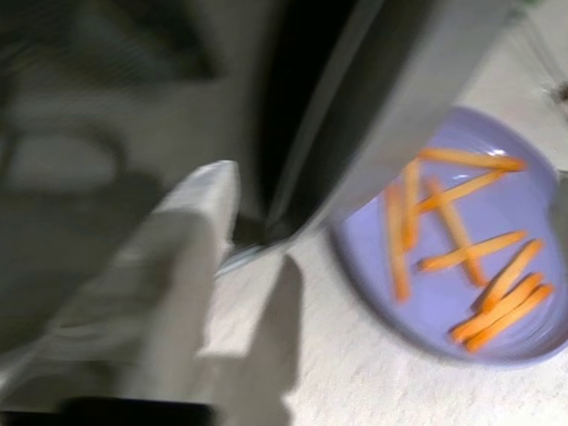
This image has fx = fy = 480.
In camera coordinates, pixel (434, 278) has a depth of 30.6 centimeters.
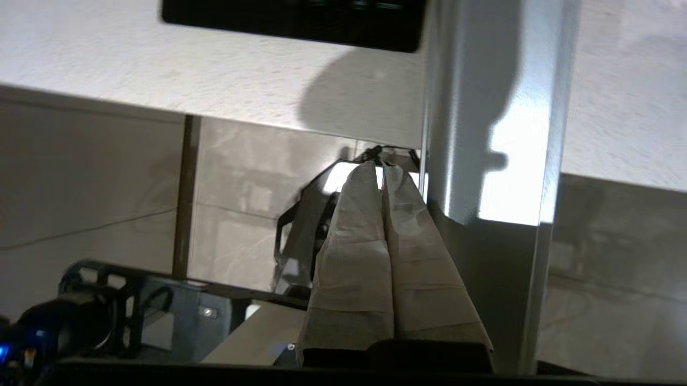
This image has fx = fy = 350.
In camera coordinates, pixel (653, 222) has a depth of 103.9 centimeters.
